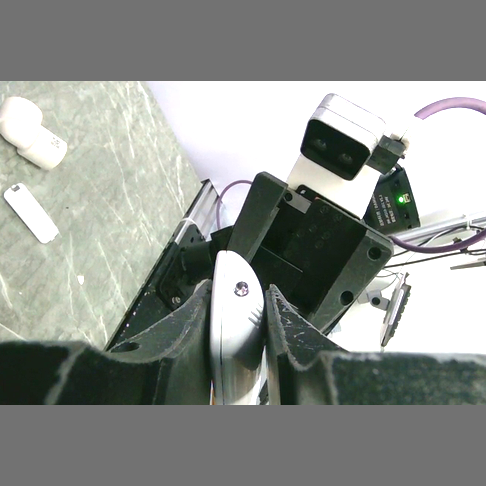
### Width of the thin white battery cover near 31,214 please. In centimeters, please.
For the thin white battery cover near 31,214, the width is 2.4 cm.

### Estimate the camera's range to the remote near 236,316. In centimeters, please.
The distance between the lens and the remote near 236,316 is 10.4 cm.

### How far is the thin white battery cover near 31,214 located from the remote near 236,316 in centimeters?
Between the thin white battery cover near 31,214 and the remote near 236,316, the distance is 31.4 cm.

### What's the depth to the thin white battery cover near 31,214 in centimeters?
The distance between the lens and the thin white battery cover near 31,214 is 31.9 cm.

